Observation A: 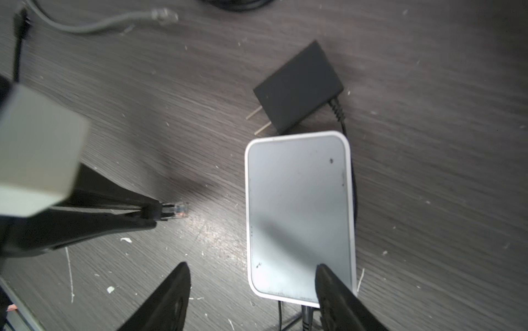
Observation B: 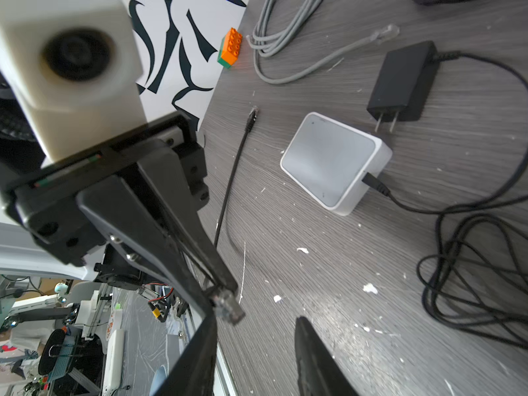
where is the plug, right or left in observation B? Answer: Right
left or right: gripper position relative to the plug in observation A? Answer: Right
